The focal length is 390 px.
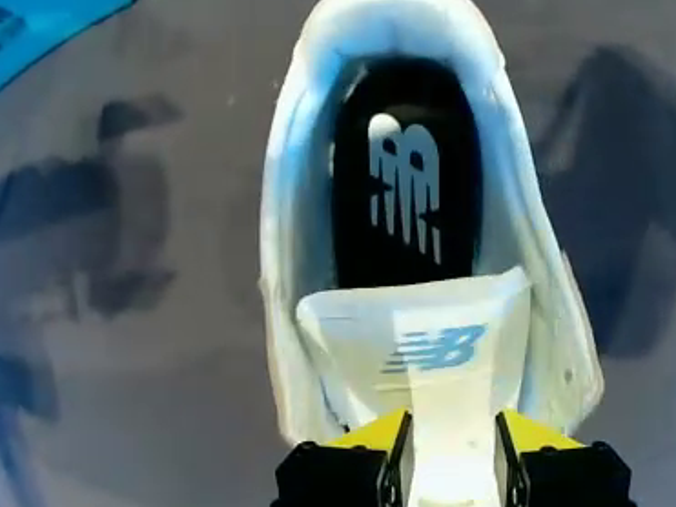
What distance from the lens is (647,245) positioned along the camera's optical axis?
171mm

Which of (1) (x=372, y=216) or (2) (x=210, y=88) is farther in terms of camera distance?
(2) (x=210, y=88)

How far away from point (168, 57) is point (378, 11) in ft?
0.612

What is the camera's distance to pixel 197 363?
21.8cm

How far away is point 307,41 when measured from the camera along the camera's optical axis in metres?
0.089

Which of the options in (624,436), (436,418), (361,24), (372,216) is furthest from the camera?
(624,436)

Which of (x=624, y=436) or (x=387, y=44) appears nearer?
(x=387, y=44)

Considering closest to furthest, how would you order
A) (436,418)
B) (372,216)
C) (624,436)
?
(436,418), (372,216), (624,436)

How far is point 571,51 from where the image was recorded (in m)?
0.168

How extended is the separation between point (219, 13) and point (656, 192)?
289mm

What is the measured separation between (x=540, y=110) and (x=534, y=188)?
0.356 feet

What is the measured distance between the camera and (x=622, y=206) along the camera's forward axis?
17.2 centimetres

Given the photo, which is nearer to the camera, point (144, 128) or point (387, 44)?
point (387, 44)

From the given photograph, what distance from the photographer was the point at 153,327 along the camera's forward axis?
220 millimetres

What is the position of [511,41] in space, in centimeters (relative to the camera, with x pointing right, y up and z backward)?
(8.7, 12.0, -17.4)

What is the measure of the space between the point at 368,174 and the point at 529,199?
0.067 metres

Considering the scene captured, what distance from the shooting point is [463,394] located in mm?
100

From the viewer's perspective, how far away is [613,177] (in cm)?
17.1

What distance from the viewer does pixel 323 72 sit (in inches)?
3.91

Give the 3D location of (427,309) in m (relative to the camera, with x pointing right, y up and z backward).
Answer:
(0.022, -0.014, -0.092)

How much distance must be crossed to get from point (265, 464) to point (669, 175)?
12.35 inches

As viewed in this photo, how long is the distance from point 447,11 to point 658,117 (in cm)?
18.9

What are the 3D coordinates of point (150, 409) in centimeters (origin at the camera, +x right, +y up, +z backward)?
(-13.8, -10.0, -22.9)
